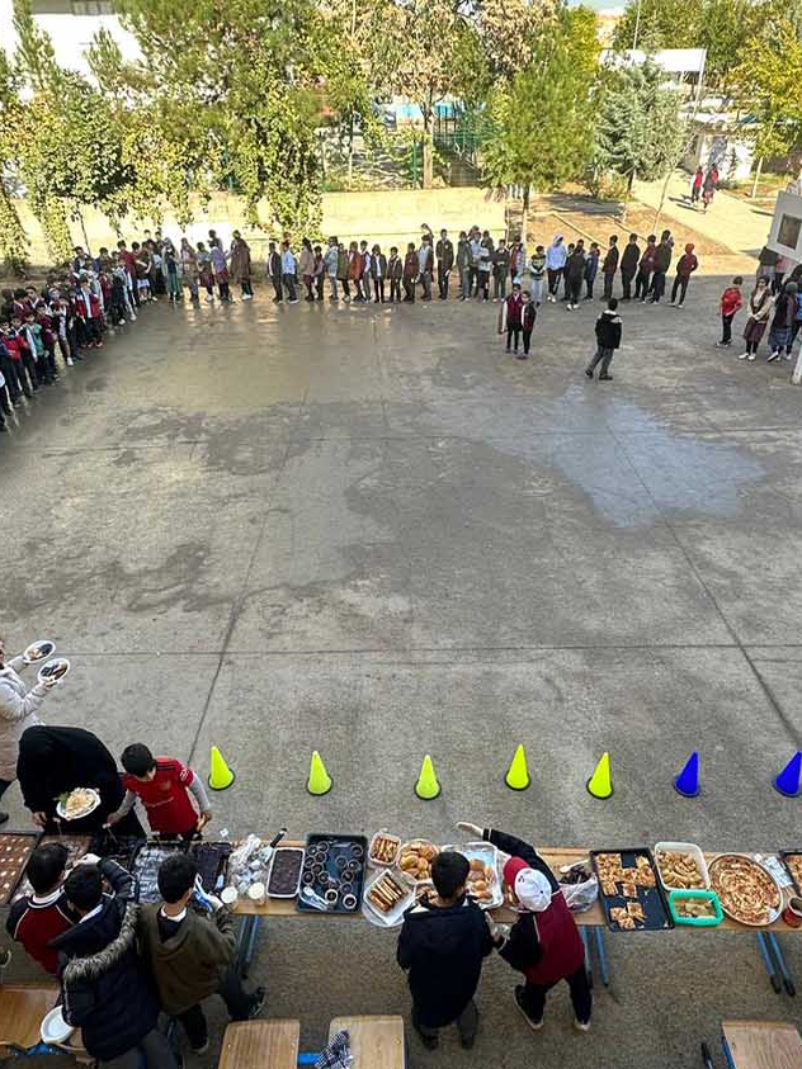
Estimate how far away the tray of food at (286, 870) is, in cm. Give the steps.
Edges: (289, 846), (280, 900)
Actual span ≈ 34.0 cm
Apparent span = √((289 − 280)² + (900 − 846)²) = 55 px
Focal length ≈ 720 px
Depth = focal length × actual span ÷ apparent span = 720 × 34.0 ÷ 55 = 445.1 cm
